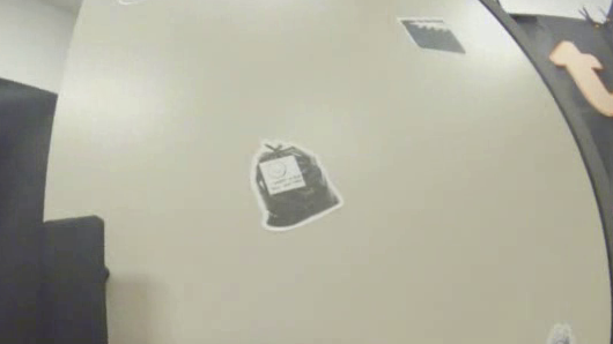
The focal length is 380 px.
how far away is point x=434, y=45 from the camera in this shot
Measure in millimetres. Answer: Around 263 millimetres
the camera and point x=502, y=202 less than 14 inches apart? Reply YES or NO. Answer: YES
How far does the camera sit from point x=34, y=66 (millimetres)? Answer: Around 1162 millimetres
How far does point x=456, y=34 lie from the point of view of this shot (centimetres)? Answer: Around 27.0 centimetres
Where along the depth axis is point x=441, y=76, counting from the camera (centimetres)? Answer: Around 24.7 centimetres
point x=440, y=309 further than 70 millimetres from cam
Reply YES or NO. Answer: YES
